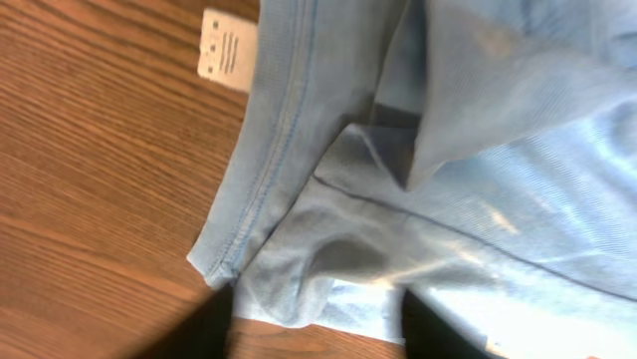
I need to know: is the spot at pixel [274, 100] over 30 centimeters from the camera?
no

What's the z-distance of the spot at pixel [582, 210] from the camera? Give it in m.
0.13 meters

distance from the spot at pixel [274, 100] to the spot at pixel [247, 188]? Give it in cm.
5 centimeters

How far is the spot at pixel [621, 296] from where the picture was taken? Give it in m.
0.14 meters

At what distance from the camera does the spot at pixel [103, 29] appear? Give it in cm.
13 centimeters

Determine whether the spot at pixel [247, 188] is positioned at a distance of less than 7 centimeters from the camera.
no

